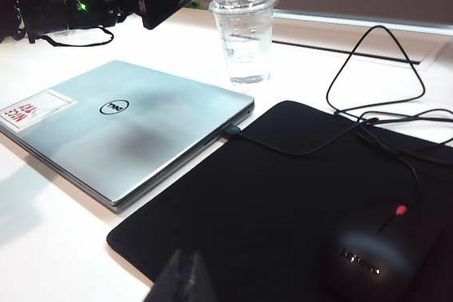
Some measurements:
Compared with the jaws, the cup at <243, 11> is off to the right.
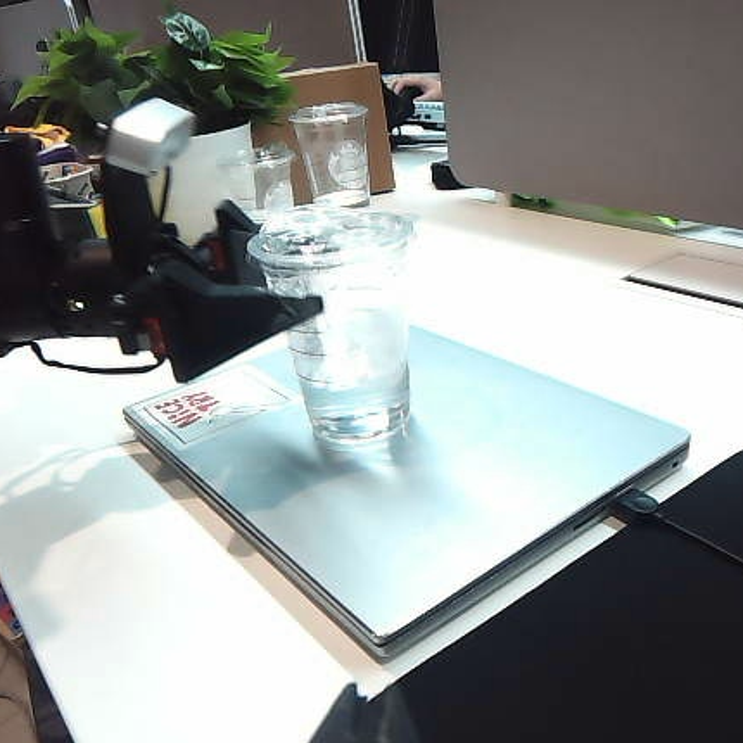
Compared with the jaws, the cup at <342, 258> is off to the left.
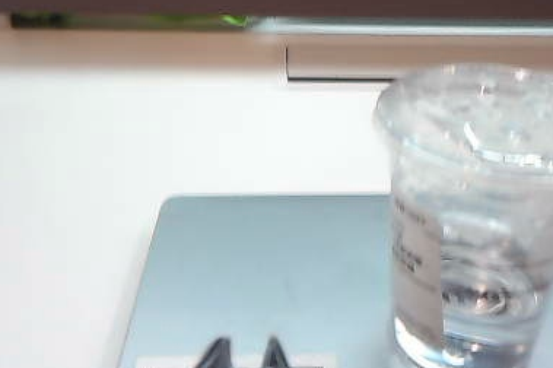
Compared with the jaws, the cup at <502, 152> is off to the right.
